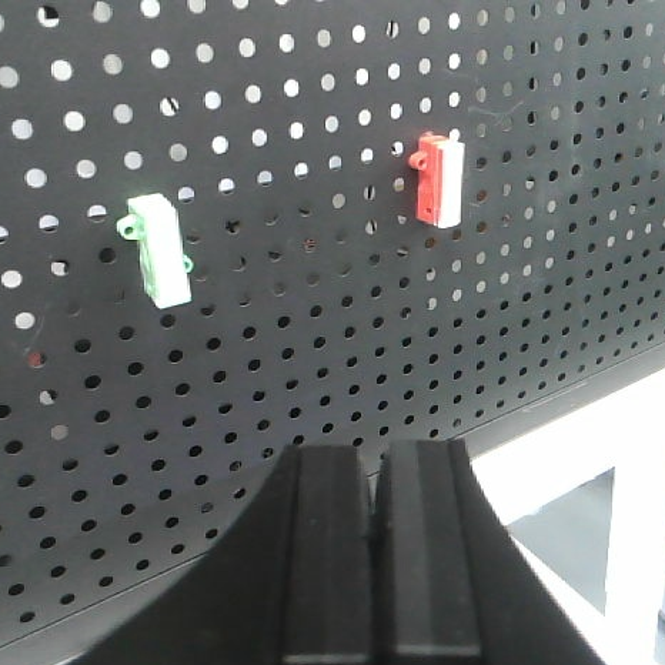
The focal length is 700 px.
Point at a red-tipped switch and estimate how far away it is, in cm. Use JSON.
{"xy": [438, 180], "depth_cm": 30.8}
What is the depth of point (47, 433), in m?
0.271
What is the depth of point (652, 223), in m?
0.424
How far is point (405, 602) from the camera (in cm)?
7.4
